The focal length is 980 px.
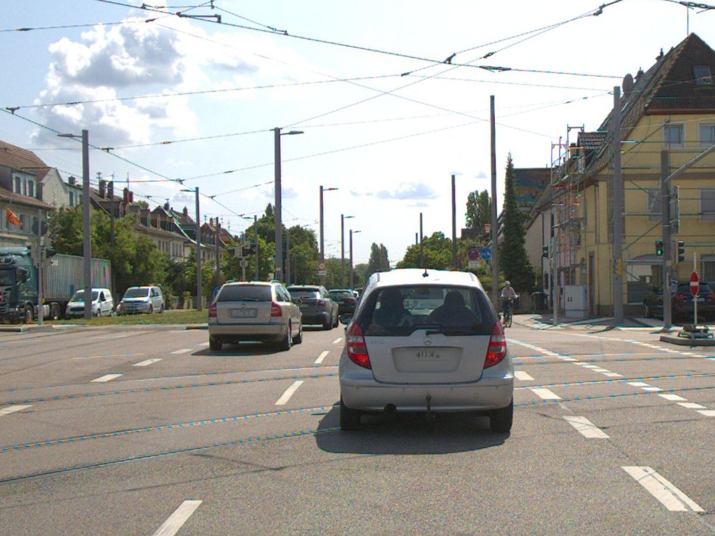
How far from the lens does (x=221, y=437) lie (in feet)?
31.2

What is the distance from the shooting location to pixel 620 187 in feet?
128

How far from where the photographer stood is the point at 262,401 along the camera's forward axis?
40.8ft

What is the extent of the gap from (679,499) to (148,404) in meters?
7.26

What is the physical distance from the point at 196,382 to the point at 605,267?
32.2 meters

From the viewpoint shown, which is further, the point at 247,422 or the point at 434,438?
the point at 247,422

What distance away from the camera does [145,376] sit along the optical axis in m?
16.2

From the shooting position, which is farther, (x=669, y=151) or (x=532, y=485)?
(x=669, y=151)

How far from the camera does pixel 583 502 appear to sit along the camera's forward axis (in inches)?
263

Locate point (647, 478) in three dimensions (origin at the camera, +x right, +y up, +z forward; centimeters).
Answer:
(227, -157, 751)

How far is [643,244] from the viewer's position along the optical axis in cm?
4398

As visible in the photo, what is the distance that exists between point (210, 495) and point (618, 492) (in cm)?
295

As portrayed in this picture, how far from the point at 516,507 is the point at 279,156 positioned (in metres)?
41.9

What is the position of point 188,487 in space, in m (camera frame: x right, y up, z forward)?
(-1.25, -1.54, 7.28)

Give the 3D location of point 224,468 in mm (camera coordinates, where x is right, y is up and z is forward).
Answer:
(-1069, -1534, 7927)

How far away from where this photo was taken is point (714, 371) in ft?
52.9

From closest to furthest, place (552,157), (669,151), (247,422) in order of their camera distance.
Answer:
1. (247,422)
2. (669,151)
3. (552,157)

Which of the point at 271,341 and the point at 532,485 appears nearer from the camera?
the point at 532,485

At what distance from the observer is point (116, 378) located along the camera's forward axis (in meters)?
16.0

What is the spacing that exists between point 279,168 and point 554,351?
93.5ft

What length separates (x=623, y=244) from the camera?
43.9 m

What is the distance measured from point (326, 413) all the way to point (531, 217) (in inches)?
2195

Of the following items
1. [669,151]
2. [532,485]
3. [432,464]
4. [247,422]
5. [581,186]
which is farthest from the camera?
[581,186]
